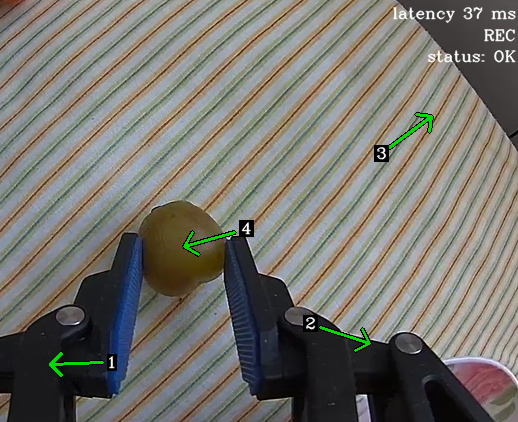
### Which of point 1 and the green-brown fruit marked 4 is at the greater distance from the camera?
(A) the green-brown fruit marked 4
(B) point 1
A

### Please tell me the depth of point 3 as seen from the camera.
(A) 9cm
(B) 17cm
B

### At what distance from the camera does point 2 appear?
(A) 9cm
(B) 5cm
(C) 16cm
A

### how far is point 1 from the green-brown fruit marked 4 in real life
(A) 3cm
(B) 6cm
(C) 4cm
B

